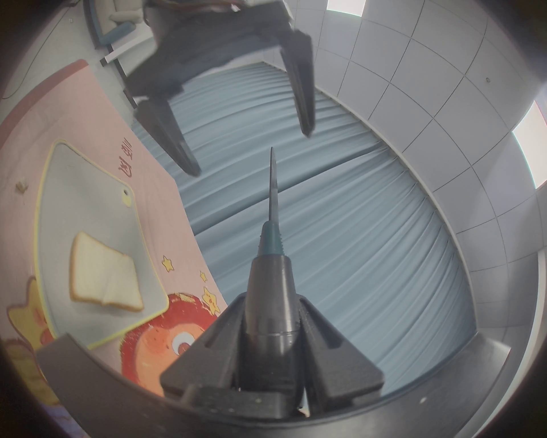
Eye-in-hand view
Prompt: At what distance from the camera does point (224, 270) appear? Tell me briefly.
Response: From the viewpoint of this photo, point (224, 270) is 948 millimetres away.

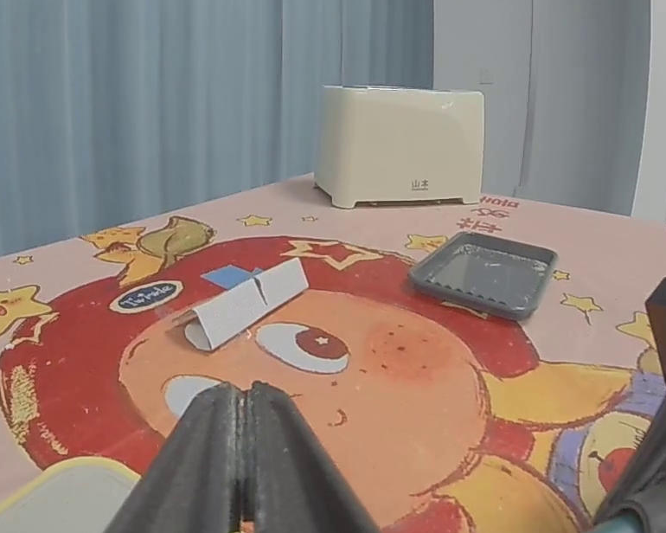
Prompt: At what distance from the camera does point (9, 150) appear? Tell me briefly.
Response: From the viewpoint of this photo, point (9, 150) is 715 millimetres away.

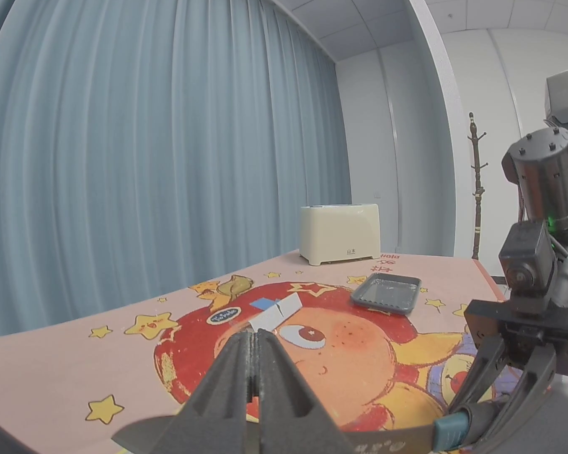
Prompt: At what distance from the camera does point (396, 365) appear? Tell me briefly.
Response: From the viewpoint of this photo, point (396, 365) is 209 millimetres away.

